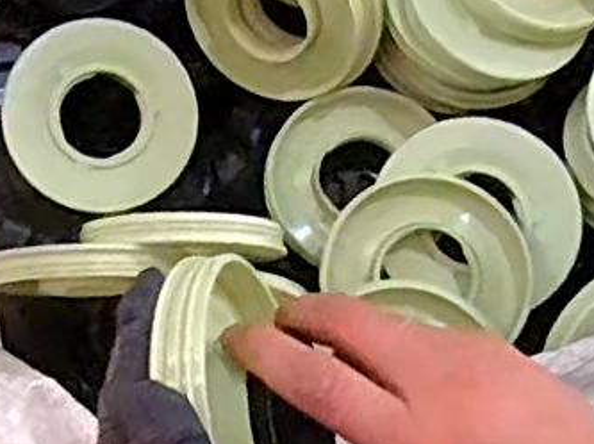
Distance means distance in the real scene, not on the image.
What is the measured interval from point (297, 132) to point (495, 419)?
386 millimetres

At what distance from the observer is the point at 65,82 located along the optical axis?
2.185ft

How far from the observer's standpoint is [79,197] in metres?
0.66

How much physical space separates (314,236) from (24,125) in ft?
0.69

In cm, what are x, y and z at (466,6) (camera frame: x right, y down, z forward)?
(11.0, -14.0, 64.5)

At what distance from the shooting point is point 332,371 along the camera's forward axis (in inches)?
13.46

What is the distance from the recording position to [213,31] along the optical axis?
0.70 meters

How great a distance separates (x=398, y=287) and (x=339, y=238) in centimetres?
5.3

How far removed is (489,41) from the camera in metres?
0.65

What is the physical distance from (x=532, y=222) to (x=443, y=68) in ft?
0.37

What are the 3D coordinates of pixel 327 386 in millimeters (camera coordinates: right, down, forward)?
(10, 55, 341)

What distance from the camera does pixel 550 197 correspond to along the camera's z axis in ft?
2.14

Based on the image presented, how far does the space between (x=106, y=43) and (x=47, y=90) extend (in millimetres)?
51

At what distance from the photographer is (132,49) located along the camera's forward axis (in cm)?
67.0

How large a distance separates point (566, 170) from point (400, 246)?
0.390 feet

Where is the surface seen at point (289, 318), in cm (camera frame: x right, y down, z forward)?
(-0.3, 3.7, 38.6)

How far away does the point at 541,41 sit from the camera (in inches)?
25.58

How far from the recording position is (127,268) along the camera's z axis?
0.57 meters
